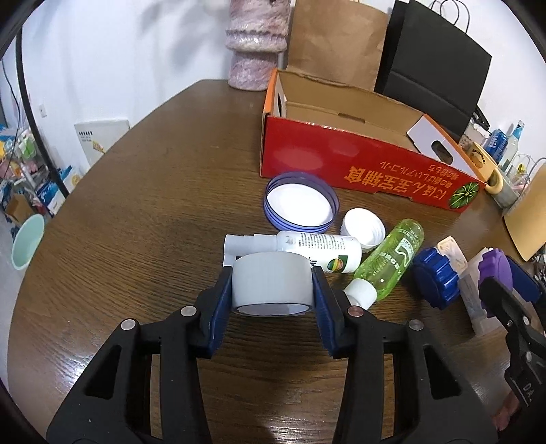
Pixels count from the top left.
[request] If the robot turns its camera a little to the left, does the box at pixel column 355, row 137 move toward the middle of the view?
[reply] no
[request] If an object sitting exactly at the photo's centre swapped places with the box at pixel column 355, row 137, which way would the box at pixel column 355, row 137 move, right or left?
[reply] left
